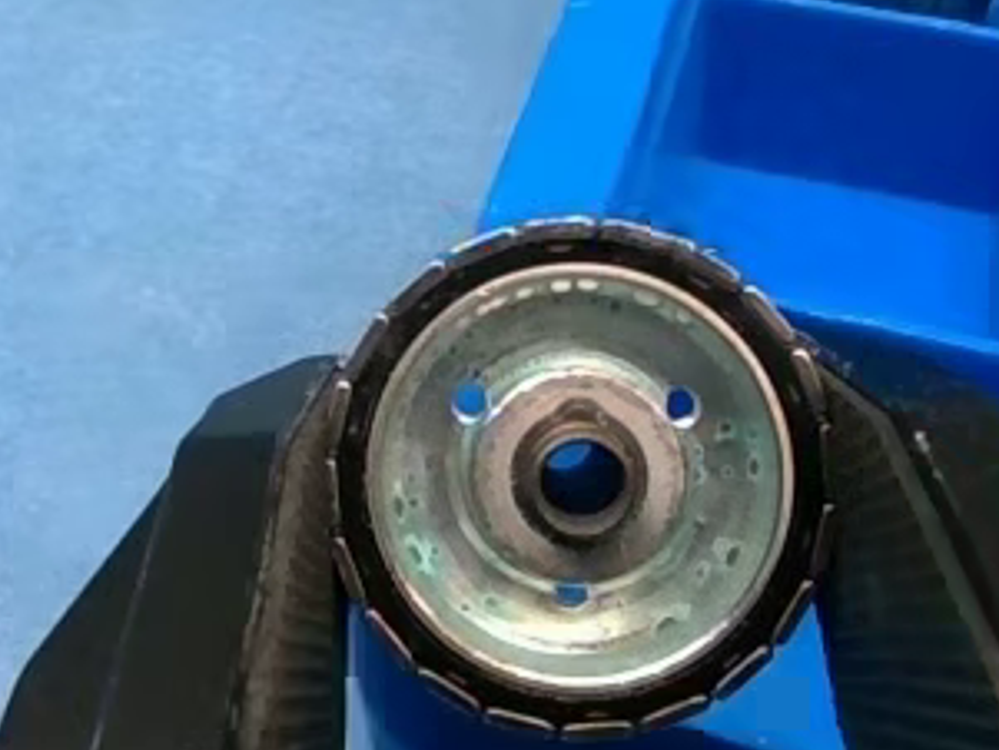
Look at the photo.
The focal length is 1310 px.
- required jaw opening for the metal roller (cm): 3.2
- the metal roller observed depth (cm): 9.2
